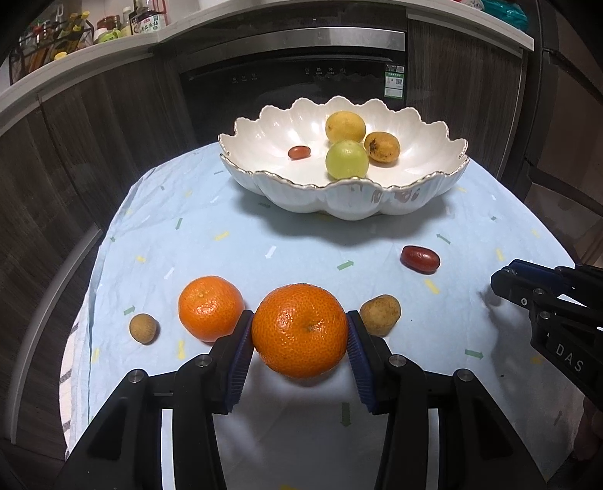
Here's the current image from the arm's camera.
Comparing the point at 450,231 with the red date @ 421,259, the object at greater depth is the point at 450,231.
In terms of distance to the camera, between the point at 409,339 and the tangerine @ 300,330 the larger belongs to the point at 409,339.
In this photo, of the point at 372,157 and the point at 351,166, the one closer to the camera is the point at 351,166.
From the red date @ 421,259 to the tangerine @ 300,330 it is 0.12 meters.
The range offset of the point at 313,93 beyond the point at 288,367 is 0.39 meters.
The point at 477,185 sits 0.25 meters from the camera.
